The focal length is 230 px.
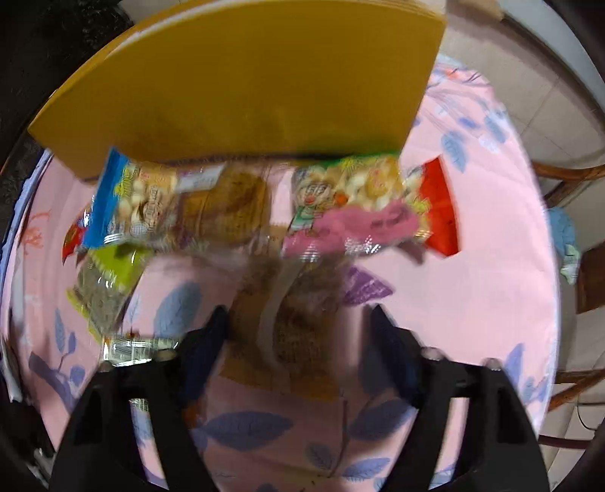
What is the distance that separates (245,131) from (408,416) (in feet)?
0.655

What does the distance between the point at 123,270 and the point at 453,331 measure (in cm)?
22.1

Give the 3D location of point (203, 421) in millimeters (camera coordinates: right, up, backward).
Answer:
(-61, -108, -105)

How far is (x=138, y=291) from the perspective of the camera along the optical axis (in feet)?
0.449

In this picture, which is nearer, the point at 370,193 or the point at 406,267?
the point at 370,193

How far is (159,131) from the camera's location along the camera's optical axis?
0.121 m

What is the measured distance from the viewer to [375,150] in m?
0.135

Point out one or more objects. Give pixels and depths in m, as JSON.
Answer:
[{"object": "pink-and-green pack", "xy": [356, 212], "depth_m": 0.104}]

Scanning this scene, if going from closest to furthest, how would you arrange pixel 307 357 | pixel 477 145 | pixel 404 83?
pixel 404 83 → pixel 307 357 → pixel 477 145

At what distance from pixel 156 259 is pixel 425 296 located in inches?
7.17

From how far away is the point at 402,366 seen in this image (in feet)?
0.234

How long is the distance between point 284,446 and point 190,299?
0.109 m

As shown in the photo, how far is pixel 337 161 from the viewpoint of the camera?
0.134 meters

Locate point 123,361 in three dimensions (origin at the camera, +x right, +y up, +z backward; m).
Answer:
(-0.106, -0.068, -0.096)

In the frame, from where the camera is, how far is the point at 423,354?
0.071 m

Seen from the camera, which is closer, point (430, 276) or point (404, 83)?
point (404, 83)

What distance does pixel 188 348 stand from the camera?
0.073 meters

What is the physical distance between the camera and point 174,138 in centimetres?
12.9
